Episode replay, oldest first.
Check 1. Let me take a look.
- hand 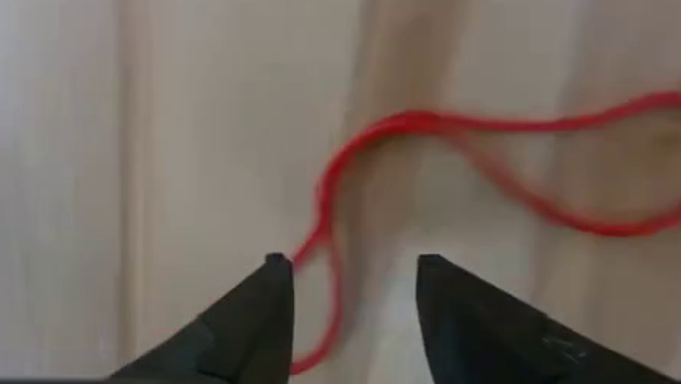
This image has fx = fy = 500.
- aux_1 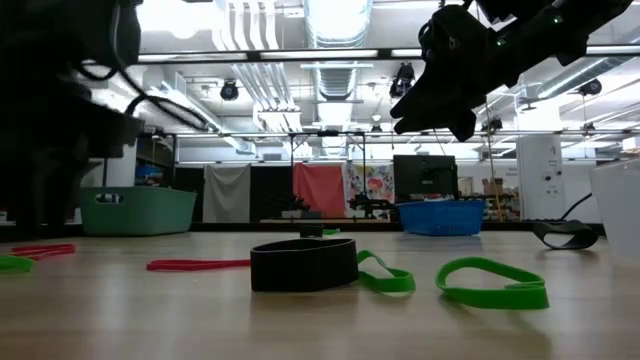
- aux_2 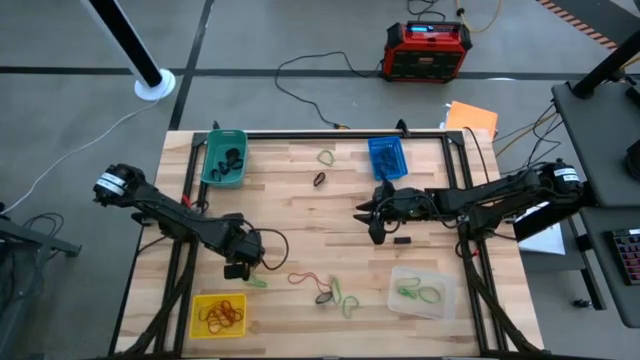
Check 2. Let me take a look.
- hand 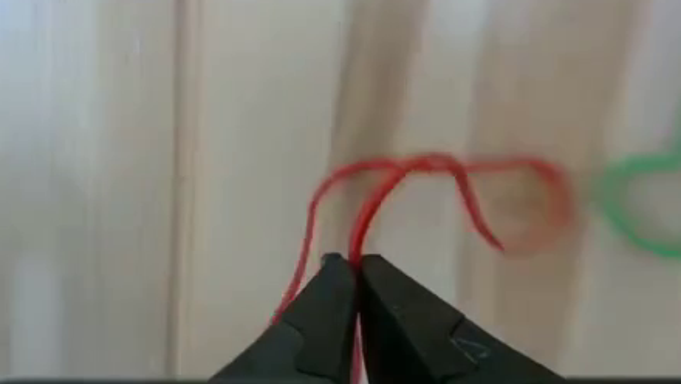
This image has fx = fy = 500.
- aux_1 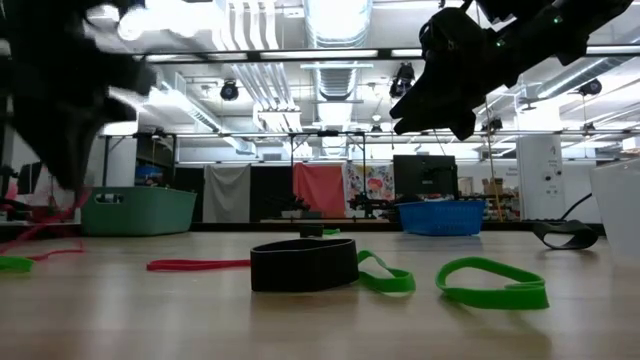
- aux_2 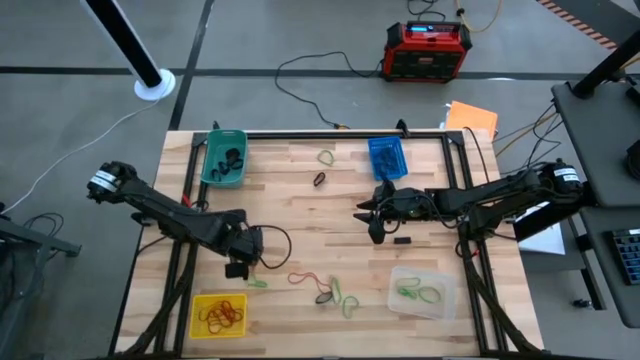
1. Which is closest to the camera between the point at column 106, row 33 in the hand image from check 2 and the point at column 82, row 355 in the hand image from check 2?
The point at column 106, row 33 in the hand image from check 2.
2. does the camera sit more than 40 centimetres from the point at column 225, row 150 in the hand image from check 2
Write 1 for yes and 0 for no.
0
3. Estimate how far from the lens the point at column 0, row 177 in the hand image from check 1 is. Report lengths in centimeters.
Approx. 13.0 centimetres.
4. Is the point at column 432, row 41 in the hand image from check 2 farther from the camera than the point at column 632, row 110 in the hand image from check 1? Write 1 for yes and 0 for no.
1
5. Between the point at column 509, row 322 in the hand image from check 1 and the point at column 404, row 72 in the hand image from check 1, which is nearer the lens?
The point at column 509, row 322 in the hand image from check 1.
